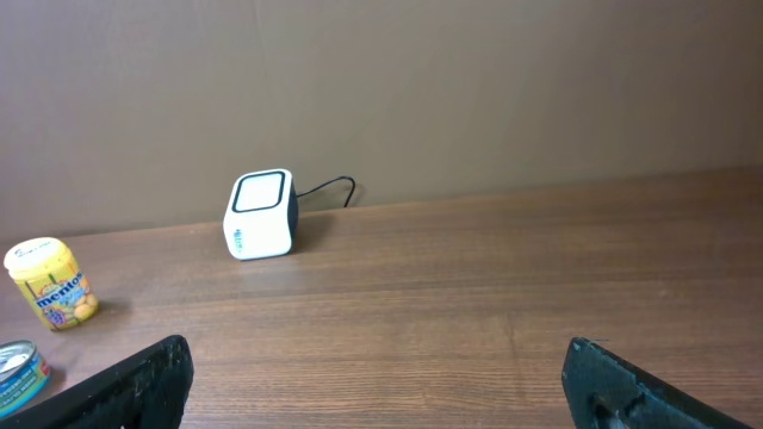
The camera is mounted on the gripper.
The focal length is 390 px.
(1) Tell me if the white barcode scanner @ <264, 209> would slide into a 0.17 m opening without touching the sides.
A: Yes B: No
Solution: A
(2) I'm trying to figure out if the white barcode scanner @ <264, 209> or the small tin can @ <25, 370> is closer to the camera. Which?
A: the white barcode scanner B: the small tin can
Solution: B
